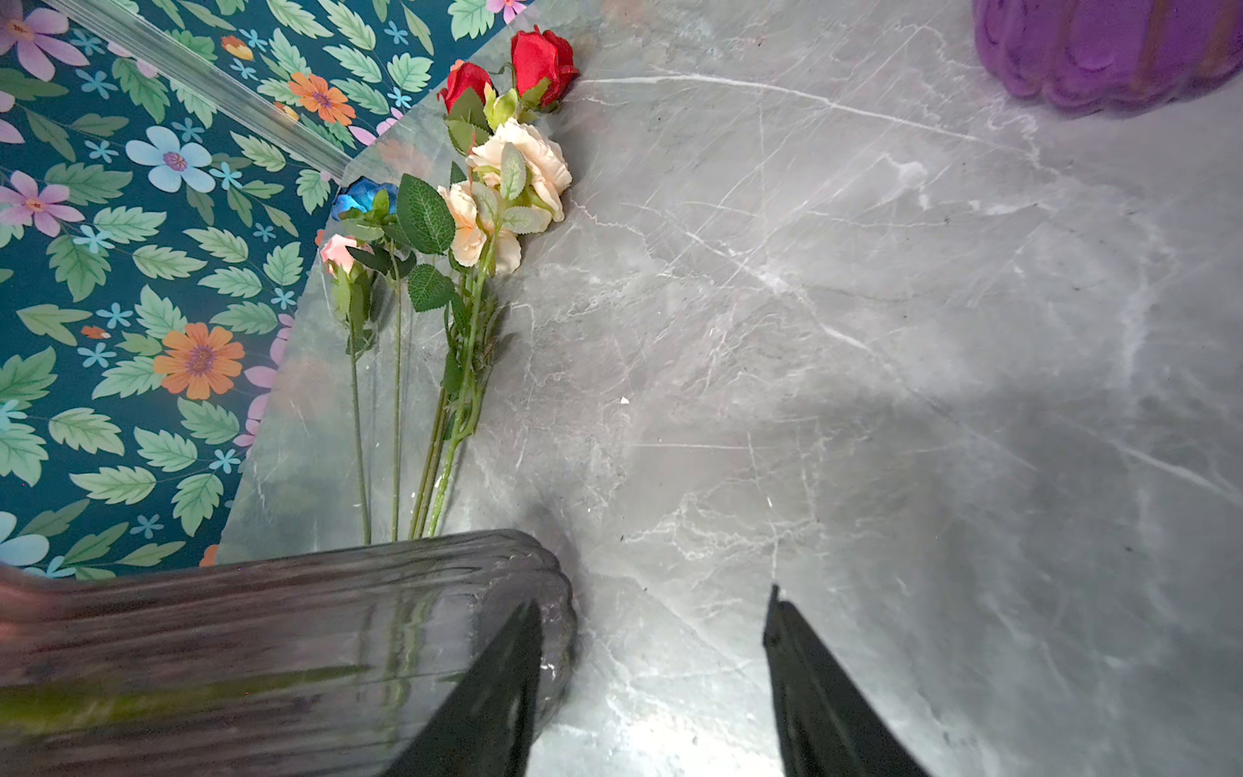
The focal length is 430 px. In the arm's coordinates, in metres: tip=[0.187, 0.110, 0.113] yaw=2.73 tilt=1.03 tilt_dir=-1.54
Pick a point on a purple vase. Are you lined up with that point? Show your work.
Purple vase: at (1085, 52)
Spot straight below the gripper: (797, 602)
Offset right in the picture ≈ 0.135 m
Offset up in the picture ≈ 0.168 m
Picture right, in the arm's axes = (cos(yaw), sin(yaw)) = (cos(2.73), sin(2.73)) = (-0.916, 0.400)
Picture up, in the arm's axes = (-sin(yaw), cos(yaw)) = (-0.400, -0.916)
Move = offset right × picture right + offset up × picture up = 0.135 × (-0.916, 0.400) + 0.168 × (-0.400, -0.916) = (-0.191, -0.100) m
Target = tip + move = (0.187, 0.110) + (-0.191, -0.100) = (-0.004, 0.010) m
Distance to move = √((-0.191)² + (-0.100)²) = 0.216 m
Lined up (within 0.02 m)? 0.216 ≥ 0.02, so no
